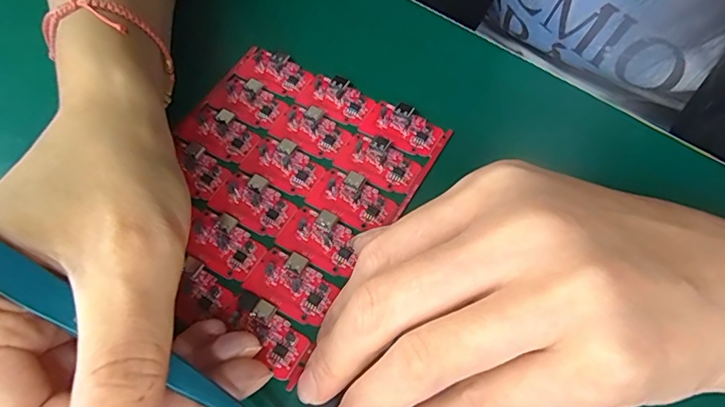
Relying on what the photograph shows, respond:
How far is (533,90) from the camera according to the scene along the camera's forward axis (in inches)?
12.66

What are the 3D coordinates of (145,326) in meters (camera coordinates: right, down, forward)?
(-0.054, 0.031, 0.120)

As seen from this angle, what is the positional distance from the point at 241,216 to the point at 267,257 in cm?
2.3

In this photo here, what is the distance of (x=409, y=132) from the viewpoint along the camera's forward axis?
22.2 centimetres

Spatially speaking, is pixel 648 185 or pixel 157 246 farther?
pixel 648 185

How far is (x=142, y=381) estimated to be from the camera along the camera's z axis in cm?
11.5

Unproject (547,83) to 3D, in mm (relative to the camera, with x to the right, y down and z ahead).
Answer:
(122, -79, 316)

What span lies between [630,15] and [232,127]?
204 mm

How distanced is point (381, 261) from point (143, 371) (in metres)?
0.070

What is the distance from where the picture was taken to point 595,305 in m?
0.110

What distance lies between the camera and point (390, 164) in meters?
0.214

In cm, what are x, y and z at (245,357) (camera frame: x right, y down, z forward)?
(-3.9, 5.1, 15.7)

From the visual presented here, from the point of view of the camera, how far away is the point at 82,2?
0.183 meters

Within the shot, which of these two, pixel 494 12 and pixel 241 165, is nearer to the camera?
pixel 241 165

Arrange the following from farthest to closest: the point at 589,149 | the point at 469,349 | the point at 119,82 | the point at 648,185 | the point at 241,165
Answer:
the point at 589,149 > the point at 648,185 > the point at 241,165 > the point at 119,82 > the point at 469,349

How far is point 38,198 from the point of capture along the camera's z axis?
12.8 cm

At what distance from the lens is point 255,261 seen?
0.637 feet

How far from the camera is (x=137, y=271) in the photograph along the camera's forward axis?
123 mm

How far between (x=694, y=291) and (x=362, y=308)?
0.085m

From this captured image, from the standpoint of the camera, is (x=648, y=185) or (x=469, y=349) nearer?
(x=469, y=349)

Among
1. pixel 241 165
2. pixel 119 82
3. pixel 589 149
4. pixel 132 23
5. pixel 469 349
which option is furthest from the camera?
pixel 589 149

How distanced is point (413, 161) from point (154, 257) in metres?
0.122

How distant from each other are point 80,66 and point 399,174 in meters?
0.127
